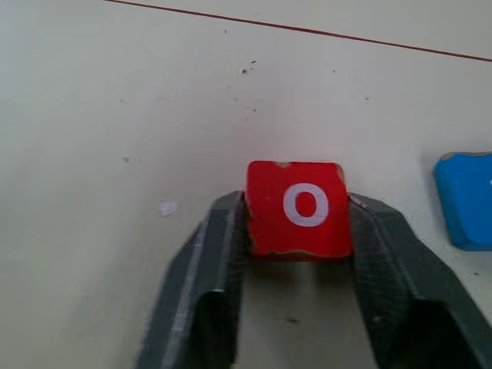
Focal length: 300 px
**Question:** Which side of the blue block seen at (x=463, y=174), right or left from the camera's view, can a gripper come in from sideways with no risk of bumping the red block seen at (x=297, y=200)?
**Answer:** right

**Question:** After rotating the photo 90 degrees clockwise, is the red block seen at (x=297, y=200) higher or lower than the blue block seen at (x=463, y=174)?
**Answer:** higher

